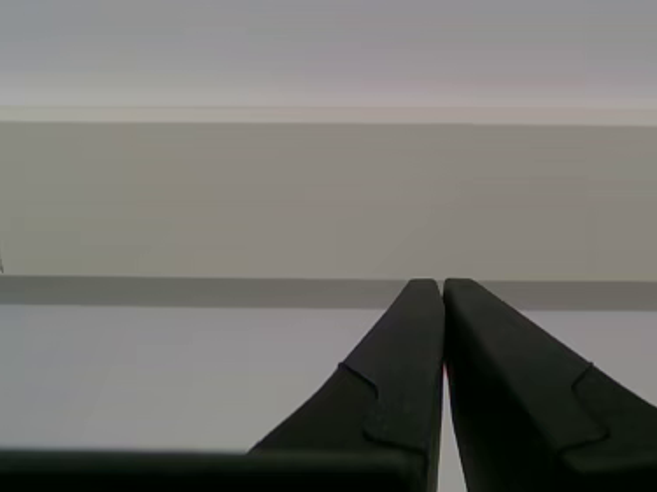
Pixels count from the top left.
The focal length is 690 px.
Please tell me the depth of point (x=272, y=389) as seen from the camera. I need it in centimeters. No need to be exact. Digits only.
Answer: 59
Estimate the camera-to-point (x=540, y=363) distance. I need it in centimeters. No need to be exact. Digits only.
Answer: 7
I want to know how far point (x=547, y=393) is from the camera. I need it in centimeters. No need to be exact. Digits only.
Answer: 7
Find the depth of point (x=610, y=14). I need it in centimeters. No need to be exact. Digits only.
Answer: 45
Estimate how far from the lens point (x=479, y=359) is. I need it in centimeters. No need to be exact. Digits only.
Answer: 8
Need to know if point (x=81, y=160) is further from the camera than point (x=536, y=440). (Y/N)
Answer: Y.
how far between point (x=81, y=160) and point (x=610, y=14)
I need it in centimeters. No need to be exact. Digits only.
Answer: 39
